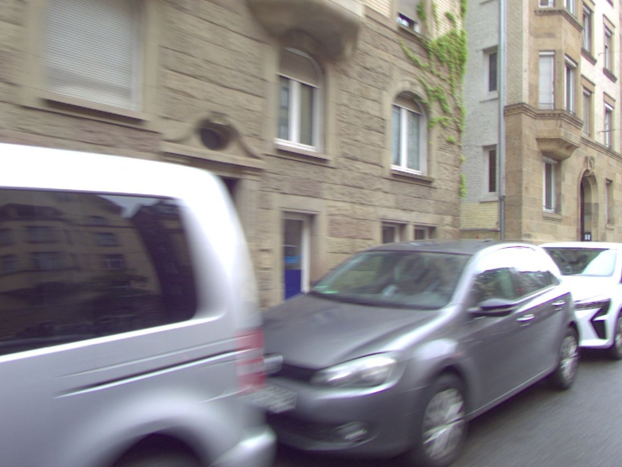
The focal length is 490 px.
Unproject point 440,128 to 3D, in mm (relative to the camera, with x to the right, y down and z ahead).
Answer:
(3186, -2491, 12306)

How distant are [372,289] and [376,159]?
18.4 feet

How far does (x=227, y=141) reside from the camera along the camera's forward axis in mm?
7884

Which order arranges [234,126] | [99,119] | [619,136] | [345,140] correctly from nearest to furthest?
[99,119], [234,126], [345,140], [619,136]

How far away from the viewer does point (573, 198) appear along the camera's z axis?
62.0 feet

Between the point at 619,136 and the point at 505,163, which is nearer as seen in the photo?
the point at 505,163

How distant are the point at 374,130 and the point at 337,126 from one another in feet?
3.88

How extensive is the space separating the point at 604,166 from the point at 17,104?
22583mm

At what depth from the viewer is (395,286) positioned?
5.41 meters

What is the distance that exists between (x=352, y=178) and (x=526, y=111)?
897 centimetres

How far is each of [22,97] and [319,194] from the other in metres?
5.16

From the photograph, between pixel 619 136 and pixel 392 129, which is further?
pixel 619 136

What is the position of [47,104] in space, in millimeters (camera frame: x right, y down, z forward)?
(-3235, -1521, 5706)

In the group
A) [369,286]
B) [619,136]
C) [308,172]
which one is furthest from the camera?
[619,136]

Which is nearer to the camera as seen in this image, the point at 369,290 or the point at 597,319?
the point at 369,290

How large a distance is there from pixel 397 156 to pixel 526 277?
7.07m

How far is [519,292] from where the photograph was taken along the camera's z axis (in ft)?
13.9

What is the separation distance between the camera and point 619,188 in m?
23.0

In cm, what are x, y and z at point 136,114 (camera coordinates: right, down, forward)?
(-240, -157, 648)

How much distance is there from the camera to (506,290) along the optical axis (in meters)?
4.23

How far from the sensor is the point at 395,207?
1090 centimetres

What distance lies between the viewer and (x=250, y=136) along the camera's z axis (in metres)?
7.97

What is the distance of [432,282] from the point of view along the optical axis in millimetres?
6071
